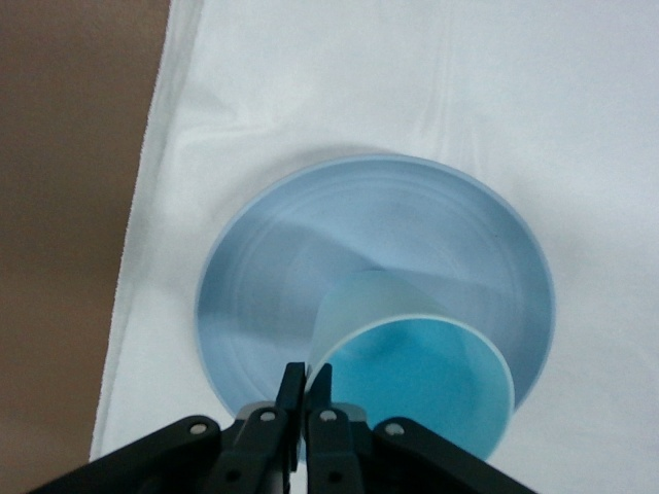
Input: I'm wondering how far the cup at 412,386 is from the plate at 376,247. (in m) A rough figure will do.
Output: 0.08 meters
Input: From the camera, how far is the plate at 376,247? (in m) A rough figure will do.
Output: 0.23 meters
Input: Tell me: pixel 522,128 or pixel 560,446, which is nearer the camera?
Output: pixel 522,128
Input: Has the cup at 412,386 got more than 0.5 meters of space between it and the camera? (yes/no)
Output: no
